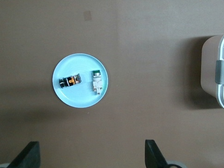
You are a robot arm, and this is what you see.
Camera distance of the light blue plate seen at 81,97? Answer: 614 millimetres
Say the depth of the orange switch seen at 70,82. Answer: 575 millimetres
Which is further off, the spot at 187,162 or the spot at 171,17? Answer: the spot at 187,162
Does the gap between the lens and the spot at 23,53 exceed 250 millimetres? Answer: yes
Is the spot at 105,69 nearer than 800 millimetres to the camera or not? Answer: yes
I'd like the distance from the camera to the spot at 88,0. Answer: 558 millimetres
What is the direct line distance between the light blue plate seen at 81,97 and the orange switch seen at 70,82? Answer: 70 millimetres
